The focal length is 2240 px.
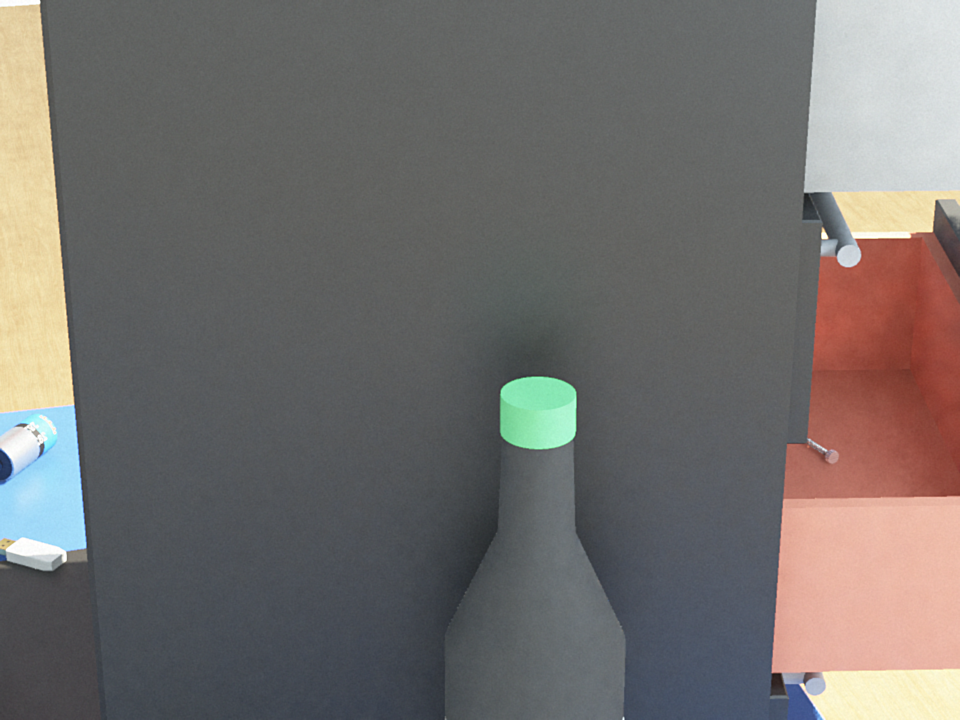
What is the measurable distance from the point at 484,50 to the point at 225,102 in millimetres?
104

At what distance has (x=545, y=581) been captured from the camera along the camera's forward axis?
90.5 centimetres

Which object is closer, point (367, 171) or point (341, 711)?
point (367, 171)

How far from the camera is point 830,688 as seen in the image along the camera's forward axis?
9.274 ft

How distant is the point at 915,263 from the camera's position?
127.8cm

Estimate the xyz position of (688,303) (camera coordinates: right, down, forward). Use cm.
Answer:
(8.6, -2.3, 92.5)

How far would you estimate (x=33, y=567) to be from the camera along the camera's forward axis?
135.4 cm

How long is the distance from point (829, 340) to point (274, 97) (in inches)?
20.14

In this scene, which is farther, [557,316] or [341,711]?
[341,711]

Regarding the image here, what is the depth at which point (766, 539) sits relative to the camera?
3.196 ft

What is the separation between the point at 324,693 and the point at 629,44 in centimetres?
32.5

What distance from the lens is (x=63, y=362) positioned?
3.688 metres

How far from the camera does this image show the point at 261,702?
1002 millimetres

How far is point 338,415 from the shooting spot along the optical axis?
3.089ft

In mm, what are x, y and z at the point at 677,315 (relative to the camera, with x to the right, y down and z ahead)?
(82, -18, 927)

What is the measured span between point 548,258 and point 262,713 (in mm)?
252

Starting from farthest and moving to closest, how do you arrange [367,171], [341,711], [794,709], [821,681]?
[794,709]
[821,681]
[341,711]
[367,171]

